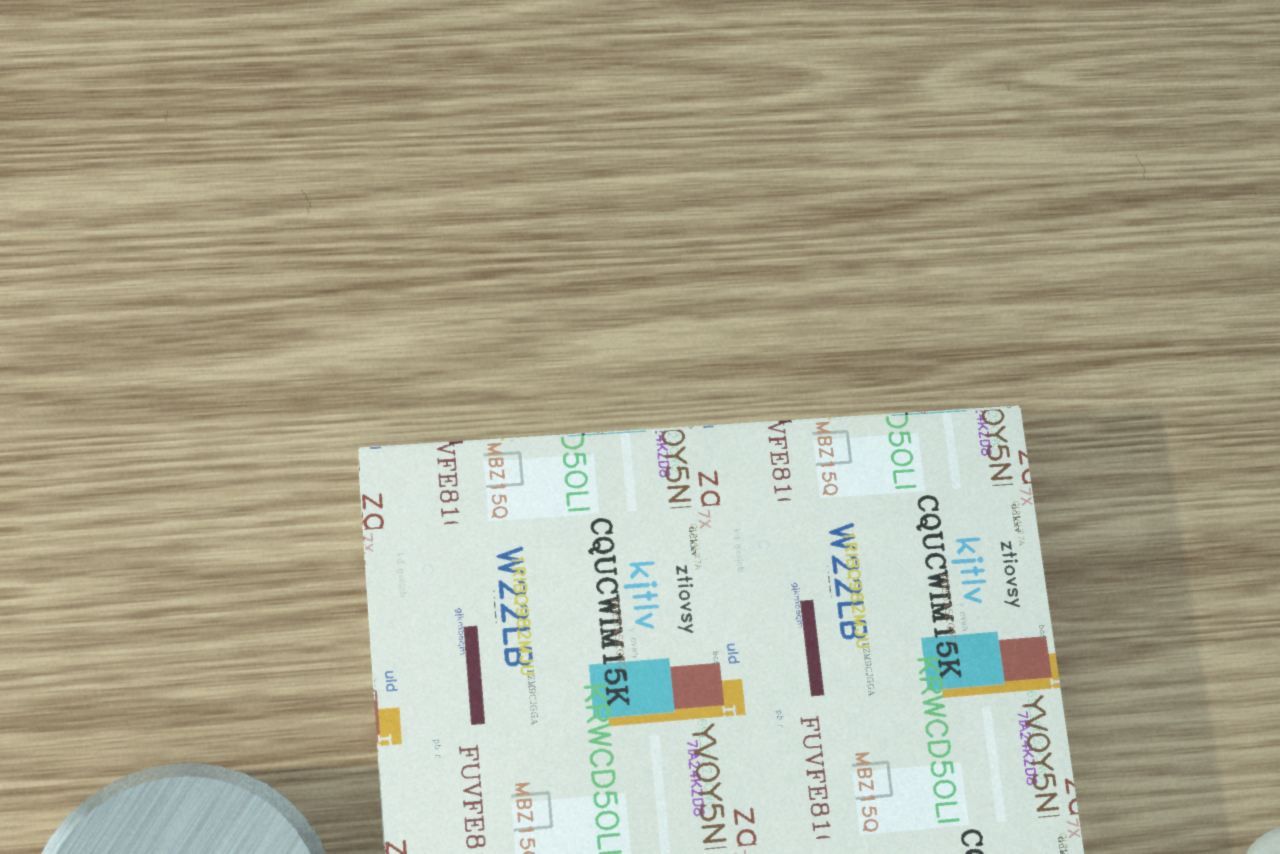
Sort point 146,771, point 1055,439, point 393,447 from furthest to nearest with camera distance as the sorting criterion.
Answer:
1. point 1055,439
2. point 393,447
3. point 146,771

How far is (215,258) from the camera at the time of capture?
64.0 cm

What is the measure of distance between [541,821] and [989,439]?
18.0cm

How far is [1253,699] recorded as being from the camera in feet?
2.134

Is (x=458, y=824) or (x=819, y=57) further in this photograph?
(x=819, y=57)

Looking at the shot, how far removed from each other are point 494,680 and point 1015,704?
156mm

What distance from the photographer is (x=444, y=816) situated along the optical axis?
23.00 inches

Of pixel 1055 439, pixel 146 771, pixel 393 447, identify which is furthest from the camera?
pixel 1055 439

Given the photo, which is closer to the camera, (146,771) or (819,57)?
(146,771)

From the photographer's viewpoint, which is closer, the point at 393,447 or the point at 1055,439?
the point at 393,447

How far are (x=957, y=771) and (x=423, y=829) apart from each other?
157mm

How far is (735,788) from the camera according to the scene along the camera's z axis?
23.50 inches

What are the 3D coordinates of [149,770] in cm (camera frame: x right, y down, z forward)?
(-13.6, 9.5, 57.0)

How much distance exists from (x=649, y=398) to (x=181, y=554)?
0.497 feet

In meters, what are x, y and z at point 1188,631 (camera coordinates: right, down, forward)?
(0.174, 0.065, 0.653)

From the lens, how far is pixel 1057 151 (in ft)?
2.255

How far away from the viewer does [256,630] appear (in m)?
0.615

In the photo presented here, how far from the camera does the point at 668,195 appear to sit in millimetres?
665

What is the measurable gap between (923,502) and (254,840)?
22.1 centimetres

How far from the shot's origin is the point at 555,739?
59.3 centimetres

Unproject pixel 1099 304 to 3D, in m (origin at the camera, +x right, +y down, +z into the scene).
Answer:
(0.151, -0.040, 0.676)

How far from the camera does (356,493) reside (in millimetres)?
628

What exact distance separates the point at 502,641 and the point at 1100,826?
0.640 feet
